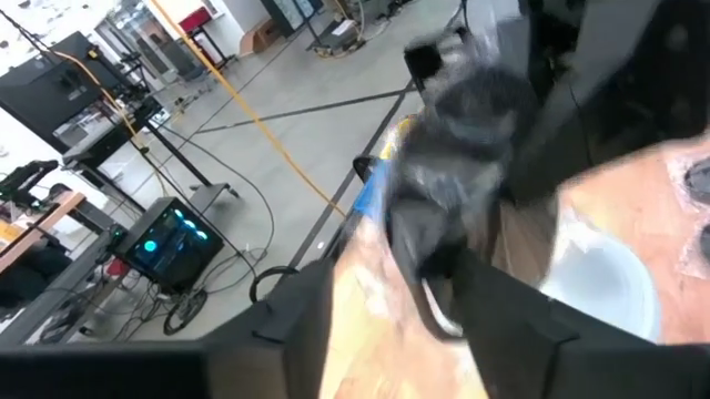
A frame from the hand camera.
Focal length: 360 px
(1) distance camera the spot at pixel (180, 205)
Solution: I'd estimate 2.330 m.
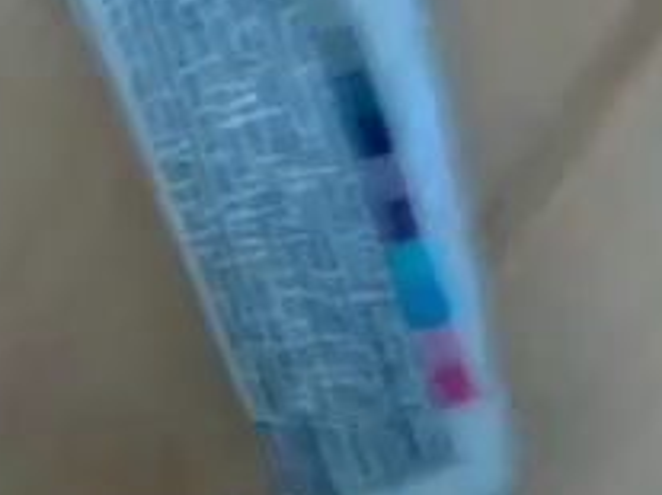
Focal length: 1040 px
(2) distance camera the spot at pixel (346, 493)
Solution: I'd estimate 0.095 m.
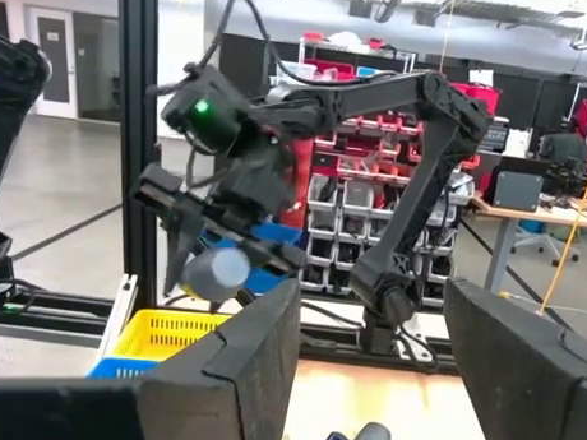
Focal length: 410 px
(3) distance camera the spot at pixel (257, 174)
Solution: I'd estimate 0.391 m.
